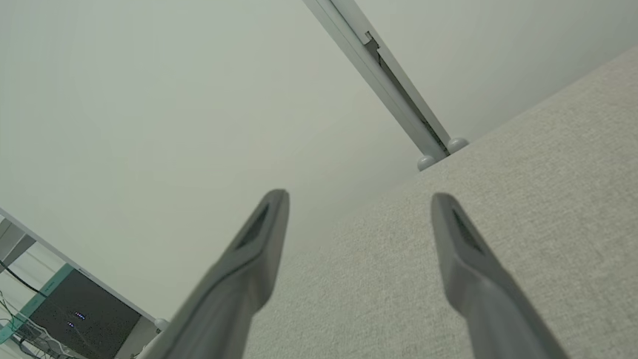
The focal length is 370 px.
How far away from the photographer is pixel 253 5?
632 mm

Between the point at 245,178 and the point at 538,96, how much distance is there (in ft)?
2.00

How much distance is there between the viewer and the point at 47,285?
198.8 centimetres

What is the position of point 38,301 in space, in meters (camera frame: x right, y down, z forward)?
(-1.388, 0.606, 1.922)

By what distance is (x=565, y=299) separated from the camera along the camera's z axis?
0.19 metres

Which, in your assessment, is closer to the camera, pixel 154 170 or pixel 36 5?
pixel 36 5

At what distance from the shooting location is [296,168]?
78.5 centimetres

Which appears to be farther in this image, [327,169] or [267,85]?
[327,169]

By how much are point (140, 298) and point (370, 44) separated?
989 mm

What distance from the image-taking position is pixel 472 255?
0.271 ft

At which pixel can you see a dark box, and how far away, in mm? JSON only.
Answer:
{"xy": [81, 320], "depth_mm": 2046}

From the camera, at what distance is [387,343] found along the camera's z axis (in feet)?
0.84

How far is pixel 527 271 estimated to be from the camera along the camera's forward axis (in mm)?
222

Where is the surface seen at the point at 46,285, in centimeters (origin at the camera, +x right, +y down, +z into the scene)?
(-139.2, 54.2, 198.8)

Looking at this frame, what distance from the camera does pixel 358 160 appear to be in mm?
748

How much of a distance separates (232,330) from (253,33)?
0.66 metres

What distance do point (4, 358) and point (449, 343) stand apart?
334.5 cm

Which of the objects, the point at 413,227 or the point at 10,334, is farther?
the point at 10,334
